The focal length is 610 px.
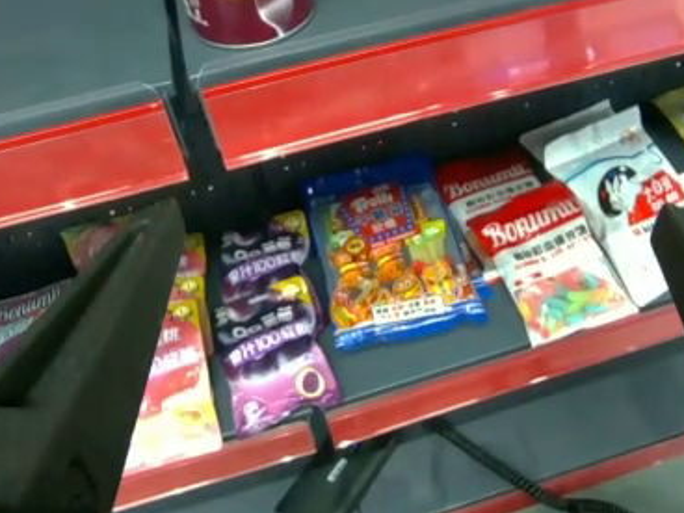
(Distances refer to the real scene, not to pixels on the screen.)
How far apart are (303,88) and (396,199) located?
0.43 meters

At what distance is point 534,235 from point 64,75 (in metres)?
0.50

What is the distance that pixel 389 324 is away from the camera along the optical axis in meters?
0.63

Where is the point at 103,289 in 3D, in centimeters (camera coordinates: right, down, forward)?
(-3.8, 0.5, 10.0)

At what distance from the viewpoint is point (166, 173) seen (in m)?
0.30

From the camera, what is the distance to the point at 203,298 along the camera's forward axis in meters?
0.69

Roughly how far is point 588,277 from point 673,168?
229 mm

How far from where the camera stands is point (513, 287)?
0.65m

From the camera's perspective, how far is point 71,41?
0.33 metres

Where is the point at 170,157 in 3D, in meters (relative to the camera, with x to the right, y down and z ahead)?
(-0.082, -0.048, 0.297)

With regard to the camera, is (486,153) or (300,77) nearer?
(300,77)

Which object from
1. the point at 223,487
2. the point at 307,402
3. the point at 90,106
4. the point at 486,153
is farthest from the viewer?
the point at 223,487

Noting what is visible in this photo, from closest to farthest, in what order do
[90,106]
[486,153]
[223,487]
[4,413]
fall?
[4,413]
[90,106]
[486,153]
[223,487]

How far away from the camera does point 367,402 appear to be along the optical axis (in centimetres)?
62.1

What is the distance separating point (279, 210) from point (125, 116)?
47.9cm

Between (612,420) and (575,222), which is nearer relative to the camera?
(575,222)

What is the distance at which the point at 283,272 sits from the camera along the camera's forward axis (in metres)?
0.70

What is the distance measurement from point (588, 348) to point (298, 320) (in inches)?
12.42

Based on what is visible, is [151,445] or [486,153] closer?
[151,445]

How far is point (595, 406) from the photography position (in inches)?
38.96

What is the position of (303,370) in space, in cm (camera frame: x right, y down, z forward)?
(-3.8, 11.8, 63.1)

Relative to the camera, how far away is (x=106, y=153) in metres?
0.29
